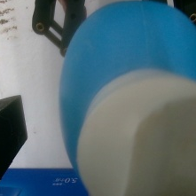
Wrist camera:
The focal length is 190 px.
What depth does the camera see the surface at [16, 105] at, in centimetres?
9.1
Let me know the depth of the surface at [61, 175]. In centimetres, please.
29.1
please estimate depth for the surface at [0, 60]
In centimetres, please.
26.3
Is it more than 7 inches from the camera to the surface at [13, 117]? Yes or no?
No.
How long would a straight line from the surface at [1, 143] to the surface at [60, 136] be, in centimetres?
21.8
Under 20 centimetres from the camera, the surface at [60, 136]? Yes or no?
No.
